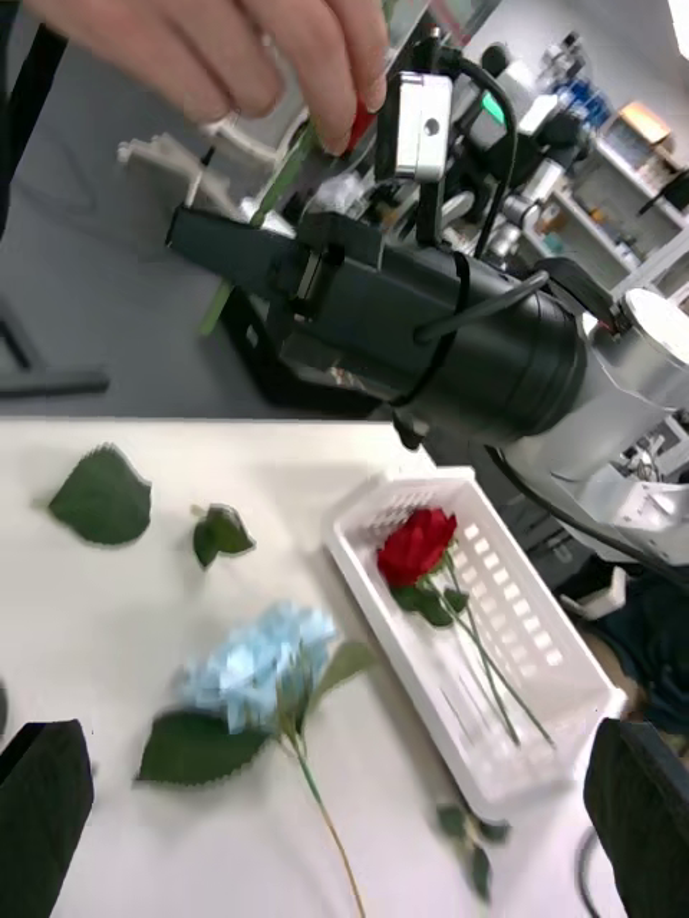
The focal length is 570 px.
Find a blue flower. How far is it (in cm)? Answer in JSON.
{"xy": [287, 651], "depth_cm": 46.1}
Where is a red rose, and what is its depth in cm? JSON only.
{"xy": [422, 540], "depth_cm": 70.2}
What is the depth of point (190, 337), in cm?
221.8
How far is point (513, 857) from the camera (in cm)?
57.8
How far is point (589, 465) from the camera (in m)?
0.30
